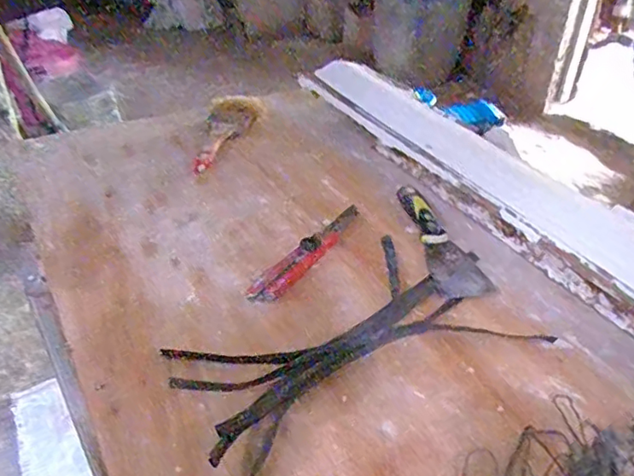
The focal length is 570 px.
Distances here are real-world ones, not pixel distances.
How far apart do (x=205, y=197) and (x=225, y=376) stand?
10.90 inches

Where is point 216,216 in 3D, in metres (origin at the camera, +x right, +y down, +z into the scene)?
(-0.118, -0.025, 0.664)

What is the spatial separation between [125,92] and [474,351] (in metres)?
2.278

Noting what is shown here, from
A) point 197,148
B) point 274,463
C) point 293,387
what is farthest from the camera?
point 197,148

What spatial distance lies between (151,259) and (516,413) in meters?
0.383

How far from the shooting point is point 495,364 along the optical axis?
19.72 inches

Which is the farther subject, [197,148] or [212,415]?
[197,148]

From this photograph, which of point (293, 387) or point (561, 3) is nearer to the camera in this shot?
point (293, 387)

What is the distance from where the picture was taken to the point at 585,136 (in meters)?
2.661

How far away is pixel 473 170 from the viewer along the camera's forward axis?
68.6 centimetres

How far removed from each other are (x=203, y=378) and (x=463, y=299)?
0.262m

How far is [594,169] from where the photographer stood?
94.06 inches

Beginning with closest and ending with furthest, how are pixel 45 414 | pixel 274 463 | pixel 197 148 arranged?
pixel 274 463
pixel 197 148
pixel 45 414

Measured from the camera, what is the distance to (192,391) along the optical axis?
1.508ft

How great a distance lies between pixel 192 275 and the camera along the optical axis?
577mm

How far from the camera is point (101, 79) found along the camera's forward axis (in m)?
2.336

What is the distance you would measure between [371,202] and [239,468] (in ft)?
1.224

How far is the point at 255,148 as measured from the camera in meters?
0.799

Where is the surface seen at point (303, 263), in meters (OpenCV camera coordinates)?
(-0.014, 0.026, 0.585)

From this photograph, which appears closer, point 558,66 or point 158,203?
point 158,203

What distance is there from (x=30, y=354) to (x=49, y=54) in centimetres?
128.7

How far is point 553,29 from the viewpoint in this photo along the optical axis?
8.340 ft

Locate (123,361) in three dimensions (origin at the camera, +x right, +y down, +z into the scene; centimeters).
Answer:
(-16.5, 10.5, 48.1)
